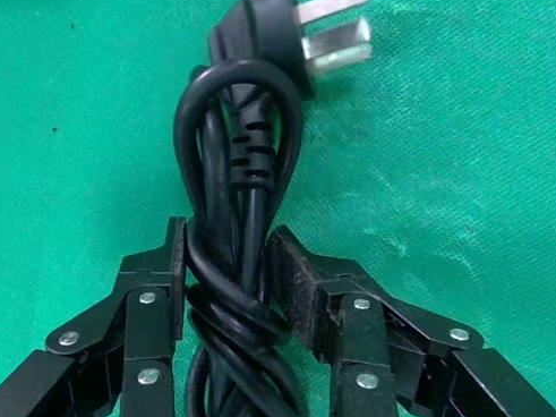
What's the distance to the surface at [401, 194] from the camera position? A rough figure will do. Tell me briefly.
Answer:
Roughly 19 cm from the viewpoint.
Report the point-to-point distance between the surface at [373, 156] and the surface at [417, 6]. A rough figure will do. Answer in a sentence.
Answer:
The distance is about 5 cm.
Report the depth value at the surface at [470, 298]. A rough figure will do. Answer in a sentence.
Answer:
I'd say 19 cm.
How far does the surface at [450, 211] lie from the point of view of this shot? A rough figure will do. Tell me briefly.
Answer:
19 cm.
